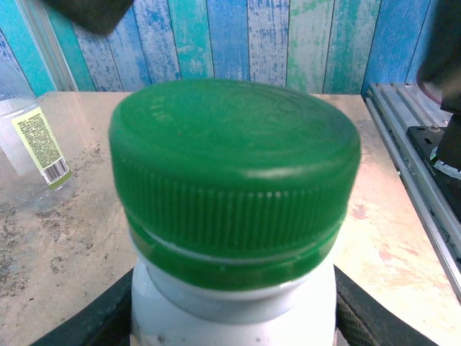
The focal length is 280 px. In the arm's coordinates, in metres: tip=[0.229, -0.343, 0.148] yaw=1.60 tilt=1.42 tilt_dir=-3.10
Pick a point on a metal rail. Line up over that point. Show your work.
Metal rail: at (414, 173)
Going straight down, the gripper lands: below the image
Error right in the image ≈ 0.223 m
Error up in the image ≈ 0.236 m
Image right, in the arm's axes = (cos(yaw), sin(yaw)) = (cos(1.60), sin(1.60)) = (-0.029, 1.000)
Image up, in the arm's axes = (-sin(yaw), cos(yaw)) = (-1.000, -0.029)
Move = error right × image right + error up × image up = 0.223 × (-0.029, 1.000) + 0.236 × (-1.000, -0.029) = (-0.242, 0.216) m
Target = tip + move = (0.229, -0.343) + (-0.242, 0.216) = (-0.013, -0.127) m
Distance to move = √((-0.242)² + 0.216²) = 0.324 m
Lined up before moving (within 0.02 m)? 0.324 ≥ 0.02, so no
